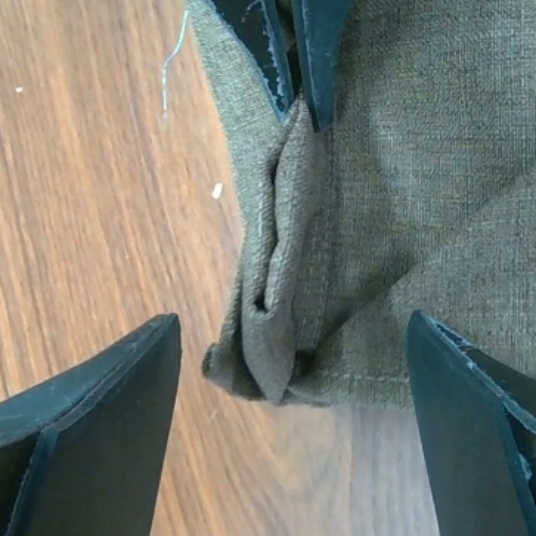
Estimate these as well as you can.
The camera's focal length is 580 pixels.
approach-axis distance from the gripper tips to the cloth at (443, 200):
3 centimeters
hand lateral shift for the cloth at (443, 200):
4 centimeters right
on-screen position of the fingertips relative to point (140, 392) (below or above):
above
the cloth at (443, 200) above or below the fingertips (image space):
above
